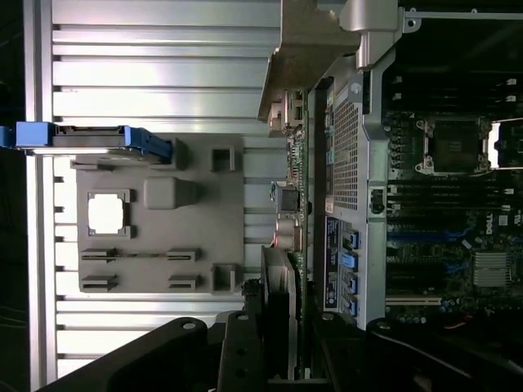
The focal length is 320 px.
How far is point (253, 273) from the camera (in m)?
0.430
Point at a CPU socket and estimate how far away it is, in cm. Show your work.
Position in the image: (454, 142)
Opposite edges: (423, 147), (487, 147)
Span in pixels = 487 - 423 = 64 px
Physical span ≈ 8.1 cm
Depth = focal length * physical span / span in pixels = 320 * 8.1 / 64 = 40.5 cm
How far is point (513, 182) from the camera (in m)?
0.412
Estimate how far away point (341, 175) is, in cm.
33.9
